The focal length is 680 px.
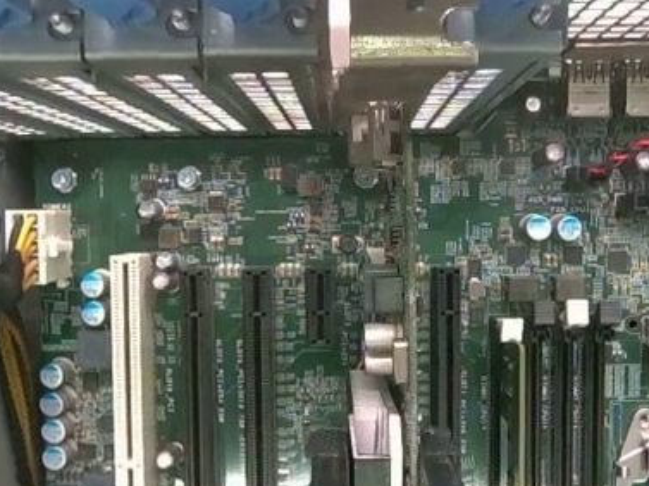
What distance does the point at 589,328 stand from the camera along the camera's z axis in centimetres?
20.9

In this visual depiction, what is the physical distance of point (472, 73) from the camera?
130mm

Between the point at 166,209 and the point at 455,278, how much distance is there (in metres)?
0.10

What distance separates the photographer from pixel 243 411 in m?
0.23

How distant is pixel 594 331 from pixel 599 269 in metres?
0.02

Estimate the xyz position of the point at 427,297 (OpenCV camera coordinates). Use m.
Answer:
(0.034, 0.018, 0.221)

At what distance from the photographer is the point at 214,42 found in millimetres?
116

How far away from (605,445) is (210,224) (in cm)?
15.0

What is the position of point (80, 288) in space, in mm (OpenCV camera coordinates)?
(-81, 15, 228)

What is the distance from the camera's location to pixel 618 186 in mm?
218

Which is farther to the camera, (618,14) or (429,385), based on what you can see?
(429,385)

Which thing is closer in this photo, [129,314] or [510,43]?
[510,43]

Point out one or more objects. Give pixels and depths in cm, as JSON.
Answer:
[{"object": "motherboard", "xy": [629, 235], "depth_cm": 21.9}]

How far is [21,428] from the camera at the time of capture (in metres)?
0.22

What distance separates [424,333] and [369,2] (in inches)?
5.13

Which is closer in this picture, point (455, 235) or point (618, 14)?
point (618, 14)

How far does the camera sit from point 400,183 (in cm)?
21.7

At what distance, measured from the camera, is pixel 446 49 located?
0.12m
